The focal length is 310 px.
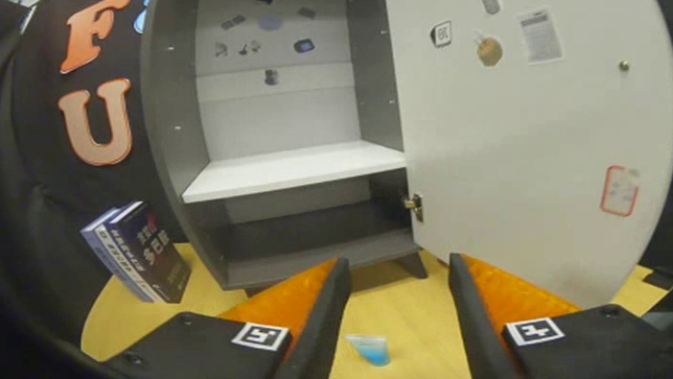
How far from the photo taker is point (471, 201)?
1.271 feet

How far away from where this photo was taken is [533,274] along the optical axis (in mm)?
305

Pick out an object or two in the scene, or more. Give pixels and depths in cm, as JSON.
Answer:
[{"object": "cabinet", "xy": [275, 105], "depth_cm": 74.1}, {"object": "wooden table", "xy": [409, 373], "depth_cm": 36.2}]

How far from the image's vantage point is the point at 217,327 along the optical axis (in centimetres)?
7.8

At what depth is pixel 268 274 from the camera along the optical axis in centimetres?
57.2

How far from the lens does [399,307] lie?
50.9 cm

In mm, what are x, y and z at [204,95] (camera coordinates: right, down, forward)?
(-327, -243, 679)

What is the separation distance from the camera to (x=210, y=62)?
659 millimetres

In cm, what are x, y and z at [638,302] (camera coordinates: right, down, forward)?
(47.7, 24.8, 30.7)

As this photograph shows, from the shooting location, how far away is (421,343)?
0.416 m

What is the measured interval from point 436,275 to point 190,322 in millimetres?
574

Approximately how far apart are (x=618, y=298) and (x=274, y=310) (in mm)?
563

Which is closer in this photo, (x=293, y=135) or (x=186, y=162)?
(x=186, y=162)

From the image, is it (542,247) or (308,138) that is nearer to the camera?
(542,247)

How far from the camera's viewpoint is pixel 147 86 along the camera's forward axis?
33.7cm

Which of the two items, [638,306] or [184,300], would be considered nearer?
[638,306]

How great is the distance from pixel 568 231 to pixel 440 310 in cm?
30.1

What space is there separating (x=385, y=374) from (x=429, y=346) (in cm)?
8.3
